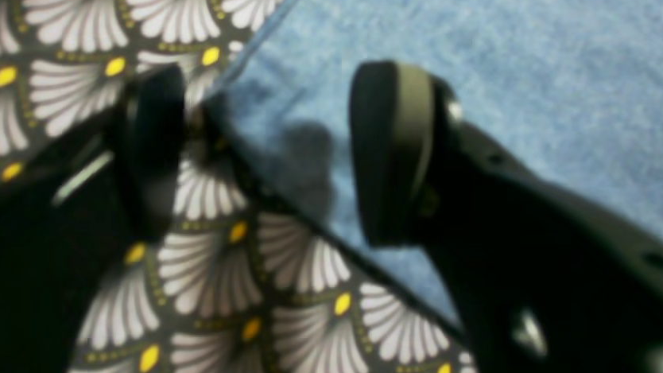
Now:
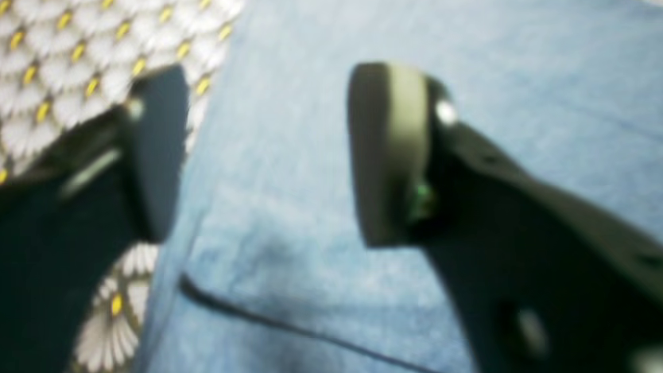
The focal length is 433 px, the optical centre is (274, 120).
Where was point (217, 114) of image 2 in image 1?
out of view
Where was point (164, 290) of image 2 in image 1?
out of view
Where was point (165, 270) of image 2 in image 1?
out of view
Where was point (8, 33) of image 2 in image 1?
out of view
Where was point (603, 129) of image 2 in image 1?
out of view
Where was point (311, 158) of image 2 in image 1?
out of view
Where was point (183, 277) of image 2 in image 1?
out of view
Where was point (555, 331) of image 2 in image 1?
on the gripper
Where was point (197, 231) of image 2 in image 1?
out of view
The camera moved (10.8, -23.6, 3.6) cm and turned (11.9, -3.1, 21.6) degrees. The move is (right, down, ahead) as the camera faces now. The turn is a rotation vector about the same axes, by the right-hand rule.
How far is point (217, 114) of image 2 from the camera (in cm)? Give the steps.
Same point in image 1: out of view, so can't triangulate
Depth by eye ≈ 23.9 cm
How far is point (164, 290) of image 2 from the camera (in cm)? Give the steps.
Same point in image 1: out of view, so can't triangulate
Depth by eye ≈ 19.7 cm
